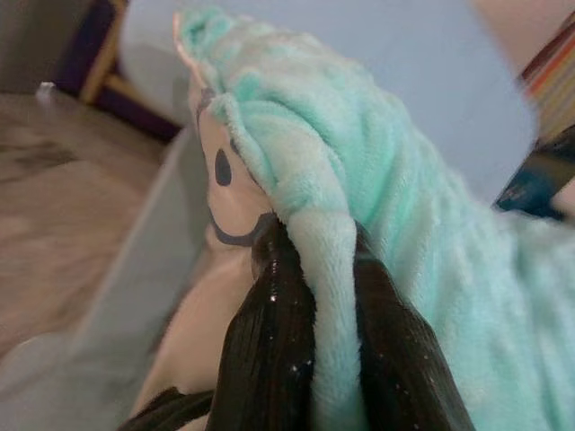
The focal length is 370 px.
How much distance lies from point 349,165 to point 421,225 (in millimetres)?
31

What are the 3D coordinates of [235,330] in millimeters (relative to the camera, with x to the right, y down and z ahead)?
(-9, 19, 63)

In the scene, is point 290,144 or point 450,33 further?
point 450,33

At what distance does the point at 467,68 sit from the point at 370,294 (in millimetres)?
317

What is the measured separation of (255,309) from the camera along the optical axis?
0.207 ft

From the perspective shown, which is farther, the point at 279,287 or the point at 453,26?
the point at 453,26

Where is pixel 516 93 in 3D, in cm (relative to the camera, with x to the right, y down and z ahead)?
(21.6, -11.9, 34.4)

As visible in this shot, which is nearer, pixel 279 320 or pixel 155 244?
pixel 279 320

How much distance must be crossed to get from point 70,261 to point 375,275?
92.7cm

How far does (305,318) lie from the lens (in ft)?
0.202

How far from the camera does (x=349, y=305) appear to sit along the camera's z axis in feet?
0.205

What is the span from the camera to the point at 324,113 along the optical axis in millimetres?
105

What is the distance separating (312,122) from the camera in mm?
103

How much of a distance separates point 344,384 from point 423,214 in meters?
0.077

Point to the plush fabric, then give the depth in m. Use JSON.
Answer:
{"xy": [323, 270], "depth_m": 0.065}

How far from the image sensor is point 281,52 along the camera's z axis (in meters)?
0.138

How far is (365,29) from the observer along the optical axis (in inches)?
10.65

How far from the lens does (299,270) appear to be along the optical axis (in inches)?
2.69
